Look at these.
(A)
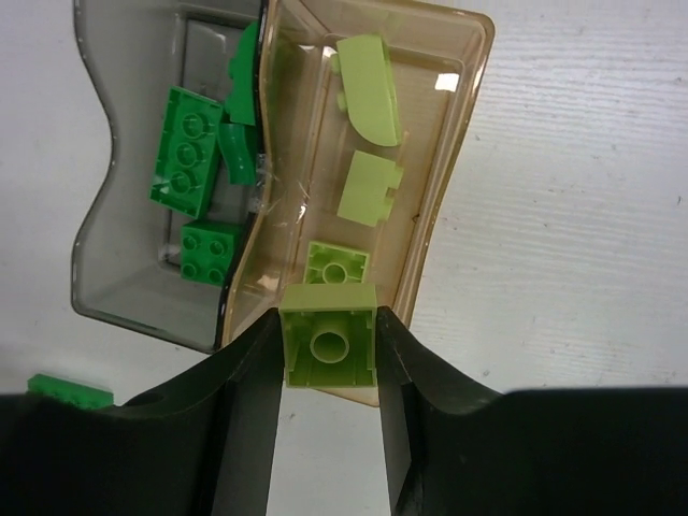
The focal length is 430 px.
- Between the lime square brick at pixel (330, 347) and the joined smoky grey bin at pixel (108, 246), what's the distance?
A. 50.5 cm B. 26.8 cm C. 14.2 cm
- C.
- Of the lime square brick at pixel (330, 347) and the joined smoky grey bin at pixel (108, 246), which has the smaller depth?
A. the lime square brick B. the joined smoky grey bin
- A.
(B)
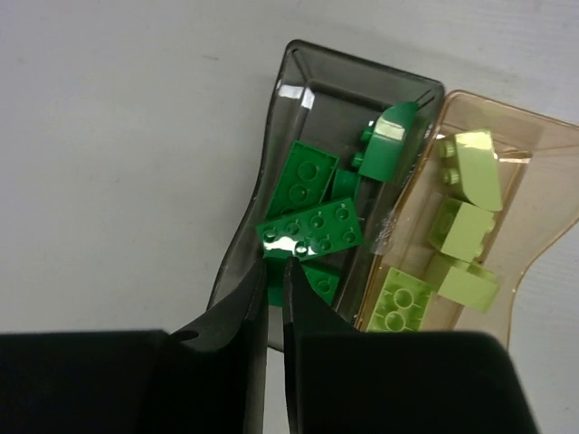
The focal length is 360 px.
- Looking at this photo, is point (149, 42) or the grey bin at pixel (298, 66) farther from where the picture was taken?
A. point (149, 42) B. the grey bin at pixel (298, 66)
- A.
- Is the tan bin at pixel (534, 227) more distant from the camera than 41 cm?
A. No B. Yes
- A.
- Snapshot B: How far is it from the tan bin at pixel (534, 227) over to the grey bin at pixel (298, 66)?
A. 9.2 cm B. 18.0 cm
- B.
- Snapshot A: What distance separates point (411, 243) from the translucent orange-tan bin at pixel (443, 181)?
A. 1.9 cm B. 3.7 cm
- B.
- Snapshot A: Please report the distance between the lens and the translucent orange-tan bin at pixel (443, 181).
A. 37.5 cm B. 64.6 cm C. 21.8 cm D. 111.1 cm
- C.
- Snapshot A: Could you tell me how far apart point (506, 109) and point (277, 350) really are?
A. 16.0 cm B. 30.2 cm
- A.
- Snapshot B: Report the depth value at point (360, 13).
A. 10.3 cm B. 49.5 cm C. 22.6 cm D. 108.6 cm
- C.
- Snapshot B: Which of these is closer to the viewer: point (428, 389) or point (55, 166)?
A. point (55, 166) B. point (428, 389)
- B.
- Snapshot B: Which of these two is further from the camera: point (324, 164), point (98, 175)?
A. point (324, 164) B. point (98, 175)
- B.
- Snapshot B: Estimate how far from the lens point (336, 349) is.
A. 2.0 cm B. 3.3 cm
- B.
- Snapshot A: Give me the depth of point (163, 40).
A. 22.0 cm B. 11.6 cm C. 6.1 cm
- A.
